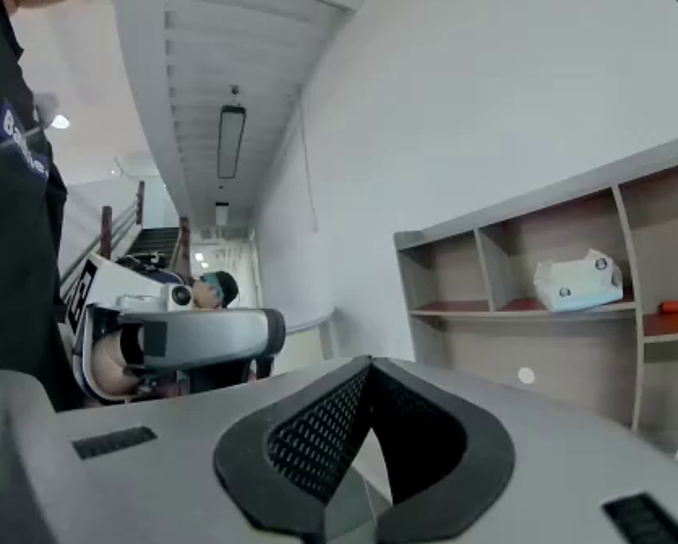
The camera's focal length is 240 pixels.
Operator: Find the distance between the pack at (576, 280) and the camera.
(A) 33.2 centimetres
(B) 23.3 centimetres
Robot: A
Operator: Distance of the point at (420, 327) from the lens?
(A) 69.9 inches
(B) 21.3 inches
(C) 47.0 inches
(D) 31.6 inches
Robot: D
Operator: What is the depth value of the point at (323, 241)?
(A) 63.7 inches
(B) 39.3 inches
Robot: A
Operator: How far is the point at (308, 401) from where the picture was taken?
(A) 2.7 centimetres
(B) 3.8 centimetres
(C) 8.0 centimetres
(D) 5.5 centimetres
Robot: C
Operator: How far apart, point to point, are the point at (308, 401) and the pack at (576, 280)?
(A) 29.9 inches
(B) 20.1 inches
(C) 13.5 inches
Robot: B
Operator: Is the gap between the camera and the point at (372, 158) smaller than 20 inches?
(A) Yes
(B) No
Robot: B
